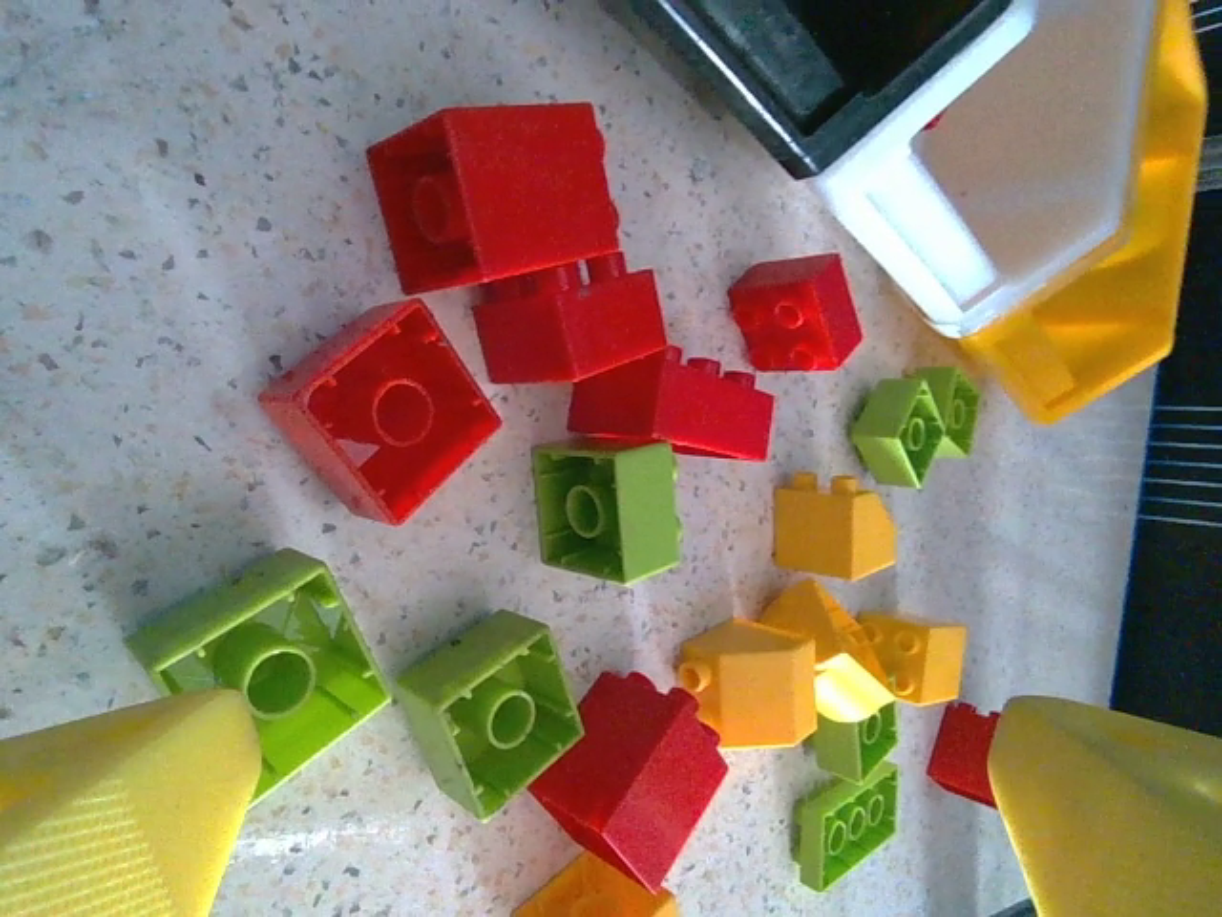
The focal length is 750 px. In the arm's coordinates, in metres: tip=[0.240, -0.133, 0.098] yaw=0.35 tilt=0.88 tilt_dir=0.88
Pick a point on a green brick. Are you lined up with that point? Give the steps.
Green brick: pixel (487, 711)
Going straight down, the gripper lands at: (373, 622)
Error right in the picture ≈ 0.026 m
Error up in the picture ≈ -0.027 m
Picture right, in the arm's axes = (cos(yaw), sin(yaw)) = (cos(0.35), sin(0.35)) = (0.939, 0.343)
Picture up, in the arm's axes = (-sin(yaw), cos(yaw)) = (-0.343, 0.939)
Move = error right * picture right + error up * picture up = 0.026 * (0.939, 0.343) + (-0.027) * (-0.343, 0.939) = (0.034, -0.016) m
Target = tip + move = (0.240, -0.133) + (0.034, -0.016) = (0.274, -0.149) m
Length of the move = sqrt(0.034^2 + (-0.016)^2) = 0.038 m
Lined up (within 0.02 m)? 0.038 >= 0.02, so no
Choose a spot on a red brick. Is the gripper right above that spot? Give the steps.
Red brick: pixel (631, 774)
Going straight down, the gripper lands at: (373, 622)
Error right in the picture ≈ 0.062 m
Error up in the picture ≈ -0.050 m
Picture right, in the arm's axes = (cos(yaw), sin(yaw)) = (cos(0.35), sin(0.35)) = (0.939, 0.343)
Picture up, in the arm's axes = (-sin(yaw), cos(yaw)) = (-0.343, 0.939)
Move = error right * picture right + error up * picture up = 0.062 * (0.939, 0.343) + (-0.050) * (-0.343, 0.939) = (0.075, -0.026) m
Target = tip + move = (0.240, -0.133) + (0.075, -0.026) = (0.315, -0.159) m
Length of the move = sqrt(0.075^2 + (-0.026)^2) = 0.079 m
Lined up (within 0.02 m)? 0.079 >= 0.02, so no
